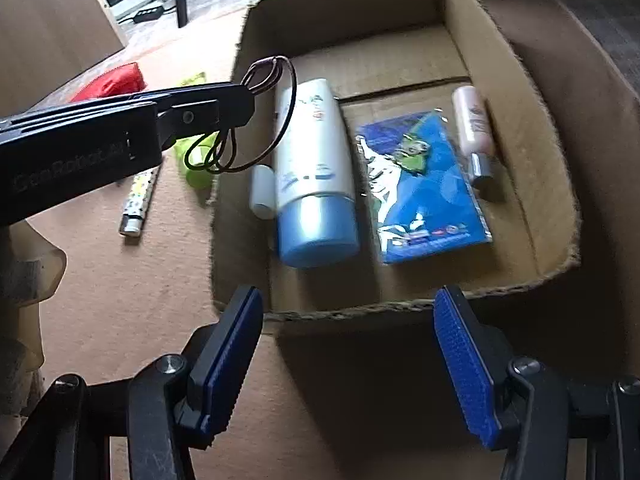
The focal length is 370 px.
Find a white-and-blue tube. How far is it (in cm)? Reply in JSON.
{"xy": [312, 165], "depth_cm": 21.2}
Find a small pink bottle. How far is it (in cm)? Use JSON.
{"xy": [473, 129], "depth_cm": 21.4}
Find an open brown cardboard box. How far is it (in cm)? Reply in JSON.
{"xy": [550, 153], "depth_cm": 16.1}
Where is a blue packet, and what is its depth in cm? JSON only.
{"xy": [421, 189], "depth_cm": 21.2}
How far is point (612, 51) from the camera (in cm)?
25.2
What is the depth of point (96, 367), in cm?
21.7
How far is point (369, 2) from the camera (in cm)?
28.5
